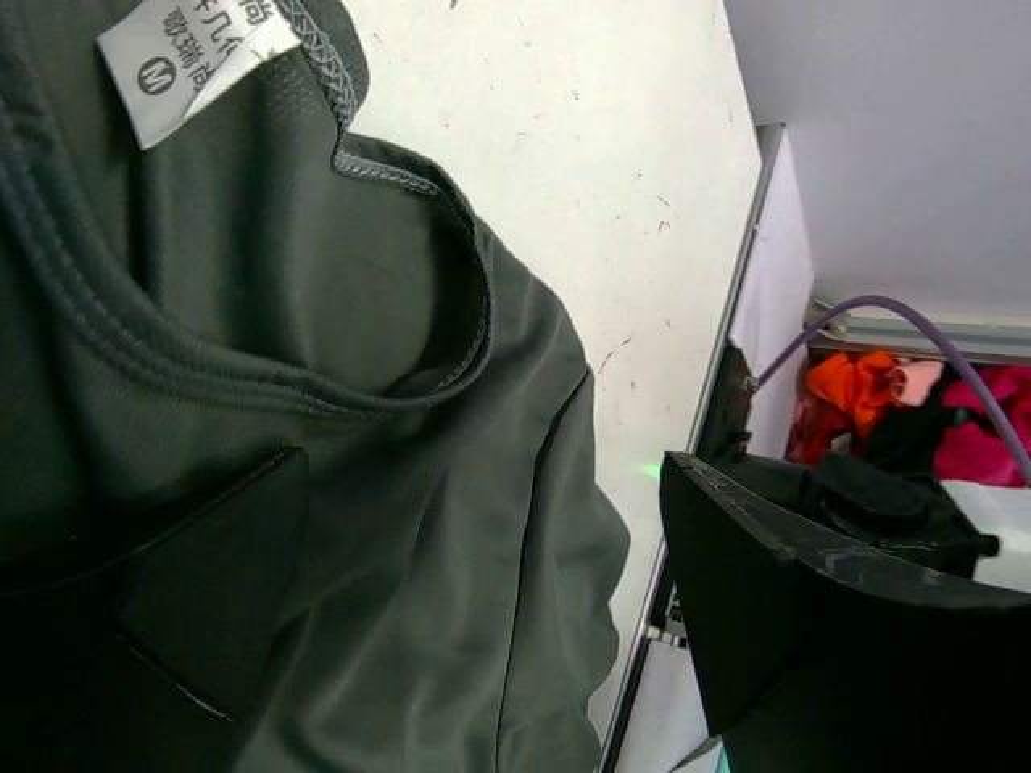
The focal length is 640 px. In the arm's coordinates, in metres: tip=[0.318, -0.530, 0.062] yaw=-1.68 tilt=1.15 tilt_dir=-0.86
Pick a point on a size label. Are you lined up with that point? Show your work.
Size label: pixel (194, 57)
Spot straight below the gripper: (377, 445)
Gap right in the picture ~ -0.049 m
Gap up in the picture ~ 0.081 m
Picture right, in the arm's axes = (cos(yaw), sin(yaw)) = (cos(-1.68), sin(-1.68)) = (-0.109, -0.994)
Picture up, in the arm's axes = (-sin(yaw), cos(yaw)) = (0.994, -0.109)
Move = gap right * picture right + gap up * picture up = -0.049 * (-0.109, -0.994) + 0.081 * (0.994, -0.109) = (0.086, 0.040) m
New position = tip + move = (0.318, -0.530) + (0.086, 0.040) = (0.404, -0.490) m
Distance to move = sqrt(0.086**2 + 0.040**2) = 0.095 m
Lined up (within 0.02 m)? 0.095 >= 0.02, so no
